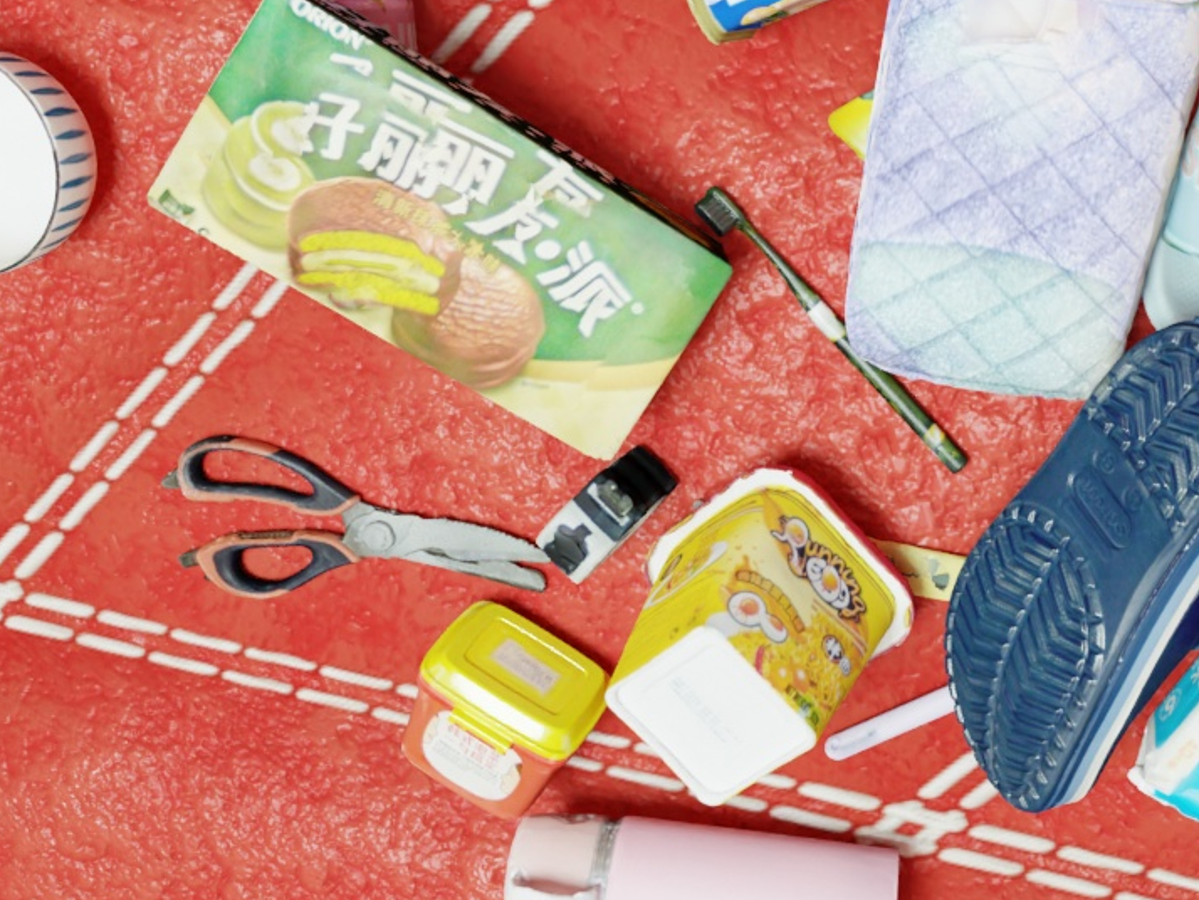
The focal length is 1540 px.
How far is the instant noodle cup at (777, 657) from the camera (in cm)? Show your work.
Edge pixels: (853, 525), (640, 739)
Physical span parallel to the image plane ~ 14.3 cm
Span in the image = sqrt((853 - 640)**2 + (739 - 525)**2) = 302 px
Distance from the camera = focal length * physical span / span in the image = 1540 * 14.3 / 302 = 72.9 cm
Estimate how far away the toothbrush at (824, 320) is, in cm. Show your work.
Edge pixels: (704, 195), (967, 463)
Physical span parallel to the image plane ~ 18.4 cm
Span in the image = sqrt((967 - 704)**2 + (463 - 195)**2) = 375 px
Distance from the camera = focal length * physical span / span in the image = 1540 * 18.4 / 375 = 75.6 cm
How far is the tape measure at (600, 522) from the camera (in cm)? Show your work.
Edge pixels: (553, 563), (660, 459)
Physical span parallel to the image plane ~ 7.5 cm
Span in the image = sqrt((660 - 553)**2 + (563 - 459)**2) = 149 px
Distance from the camera = focal length * physical span / span in the image = 1540 * 7.5 / 149 = 77.5 cm
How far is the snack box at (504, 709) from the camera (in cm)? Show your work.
Edge pixels: (548, 631), (447, 787)
Physical span parallel to the image plane ~ 9.7 cm
Span in the image = sqrt((548 - 447)**2 + (787 - 631)**2) = 186 px
Distance from the camera = focal length * physical span / span in the image = 1540 * 9.7 / 186 = 80.3 cm
